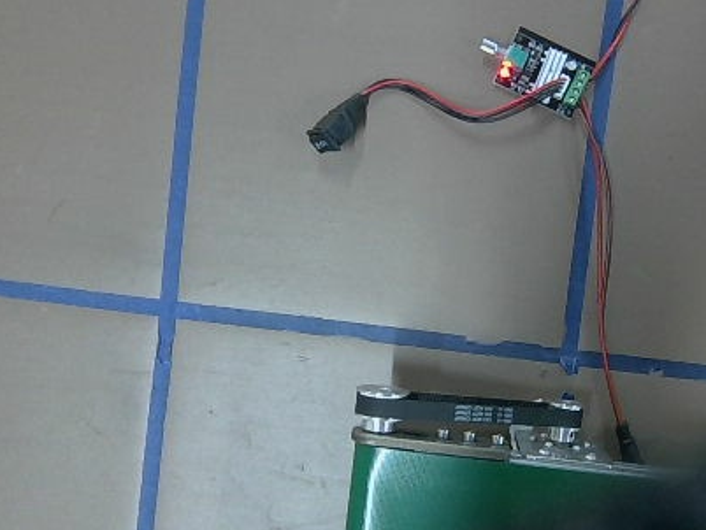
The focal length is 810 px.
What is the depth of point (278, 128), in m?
0.47
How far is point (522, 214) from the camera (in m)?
0.48
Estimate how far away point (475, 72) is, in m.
0.47
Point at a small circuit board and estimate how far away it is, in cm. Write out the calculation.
Pixel: (533, 60)
Edges: (496, 49), (583, 90)
Apparent size = sqrt((583 - 496)^2 + (90 - 49)^2) = 96 px
Physical size: about 5.6 cm
Depth = focal length * physical size / apparent size = 810 * 5.6 / 96 = 47.2 cm
